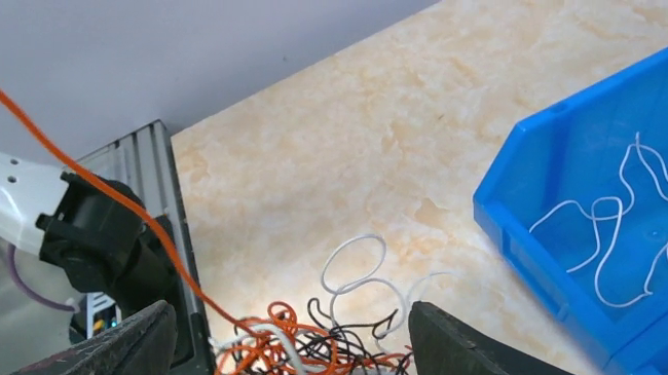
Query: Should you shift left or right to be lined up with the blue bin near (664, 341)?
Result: right
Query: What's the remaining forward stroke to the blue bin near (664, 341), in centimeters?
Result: approx. 3.5 cm
